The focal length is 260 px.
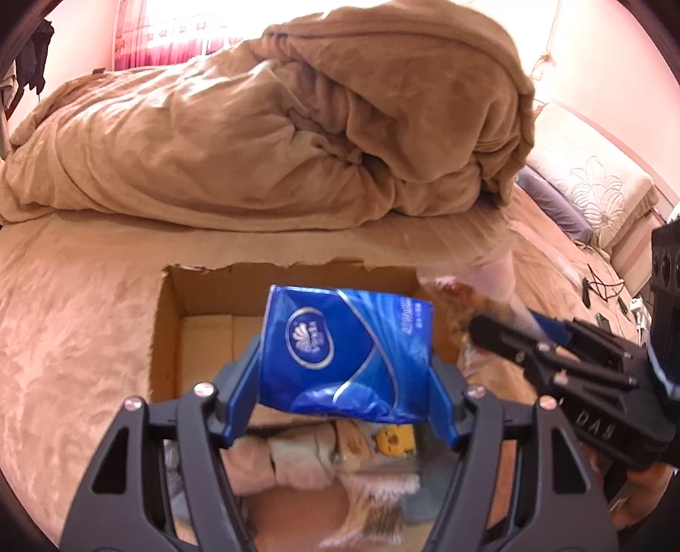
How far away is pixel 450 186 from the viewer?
0.426 meters

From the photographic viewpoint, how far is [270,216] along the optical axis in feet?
1.140

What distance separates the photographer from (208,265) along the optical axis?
0.283 metres

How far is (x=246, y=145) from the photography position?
0.885 feet

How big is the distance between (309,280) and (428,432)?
0.173 meters

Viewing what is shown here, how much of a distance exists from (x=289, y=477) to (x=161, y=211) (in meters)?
0.346

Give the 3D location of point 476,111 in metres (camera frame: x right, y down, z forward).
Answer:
(0.161, -0.190, 0.229)

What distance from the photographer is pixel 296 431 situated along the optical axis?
0.539ft

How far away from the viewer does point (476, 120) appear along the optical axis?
0.788 ft

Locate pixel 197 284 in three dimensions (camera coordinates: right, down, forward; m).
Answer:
(-0.120, 0.008, 0.199)

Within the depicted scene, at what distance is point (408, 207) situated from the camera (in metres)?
0.429

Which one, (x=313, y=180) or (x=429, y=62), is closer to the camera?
(x=429, y=62)

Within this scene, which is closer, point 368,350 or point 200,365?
point 368,350

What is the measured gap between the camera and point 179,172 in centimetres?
26.7

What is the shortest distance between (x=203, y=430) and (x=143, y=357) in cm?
20.0

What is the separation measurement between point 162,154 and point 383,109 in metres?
0.282

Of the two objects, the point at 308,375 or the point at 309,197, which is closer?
the point at 308,375

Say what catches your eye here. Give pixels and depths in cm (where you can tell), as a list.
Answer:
- rumpled tan duvet [298,128]: 31.4 cm
- open cardboard box [170,323]: 18.4 cm
- snack bag [451,297]
- blue tissue pack [344,357]: 9.6 cm
